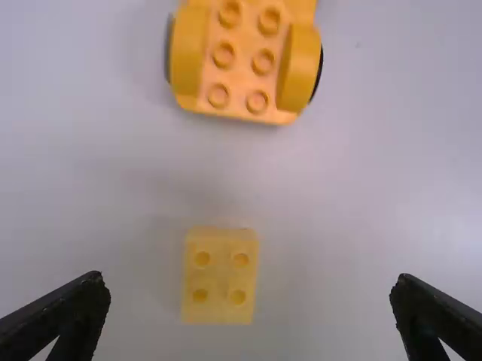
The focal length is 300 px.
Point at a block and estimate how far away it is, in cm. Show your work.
Location: (221, 256)
Edge pixels: (184, 274), (256, 278)
Size in pixels = sqrt((256 - 184)^2 + (278 - 274)^2) = 72 px
Actual size: about 3.1 cm
Distance from the camera = focal length * actual size / size in pixels = 300 * 3.1 / 72 = 12.9 cm
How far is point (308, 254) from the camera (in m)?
0.152
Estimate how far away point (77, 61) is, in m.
0.131
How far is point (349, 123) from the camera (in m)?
0.146
